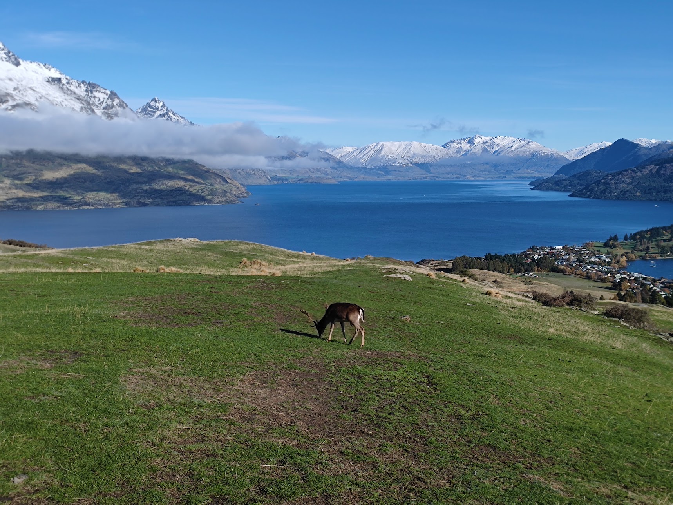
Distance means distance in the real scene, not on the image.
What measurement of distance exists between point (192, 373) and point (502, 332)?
1778 centimetres

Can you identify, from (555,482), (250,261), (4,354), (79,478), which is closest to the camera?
(79,478)

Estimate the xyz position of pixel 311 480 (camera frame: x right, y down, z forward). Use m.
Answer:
(-0.48, 4.44, 9.37)

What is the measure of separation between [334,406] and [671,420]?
12122 millimetres

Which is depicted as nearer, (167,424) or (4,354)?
(167,424)

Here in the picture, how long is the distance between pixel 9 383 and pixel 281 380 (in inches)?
272

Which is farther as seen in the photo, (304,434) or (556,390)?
(556,390)

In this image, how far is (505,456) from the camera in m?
11.6

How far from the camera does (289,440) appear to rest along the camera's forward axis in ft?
35.8

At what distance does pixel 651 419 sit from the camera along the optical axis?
1616 centimetres

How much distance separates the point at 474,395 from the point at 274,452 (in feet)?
24.5

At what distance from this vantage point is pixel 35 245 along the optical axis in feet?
194

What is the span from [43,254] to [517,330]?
36.4 metres

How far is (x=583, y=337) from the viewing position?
92.8 ft

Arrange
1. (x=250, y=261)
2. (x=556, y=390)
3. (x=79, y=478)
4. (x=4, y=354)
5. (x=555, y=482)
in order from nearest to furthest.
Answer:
(x=79, y=478), (x=555, y=482), (x=4, y=354), (x=556, y=390), (x=250, y=261)

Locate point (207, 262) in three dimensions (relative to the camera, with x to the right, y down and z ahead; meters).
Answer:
(-12.56, 0.99, 46.97)

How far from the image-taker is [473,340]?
2303cm

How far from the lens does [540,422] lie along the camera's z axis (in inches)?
551

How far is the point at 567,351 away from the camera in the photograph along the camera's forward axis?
24.4 metres

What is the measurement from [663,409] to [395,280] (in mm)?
22191

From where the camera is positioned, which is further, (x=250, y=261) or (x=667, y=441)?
(x=250, y=261)

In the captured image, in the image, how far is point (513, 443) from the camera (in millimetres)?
12328

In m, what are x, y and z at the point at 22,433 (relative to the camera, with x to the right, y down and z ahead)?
(-6.28, 3.63, 9.64)
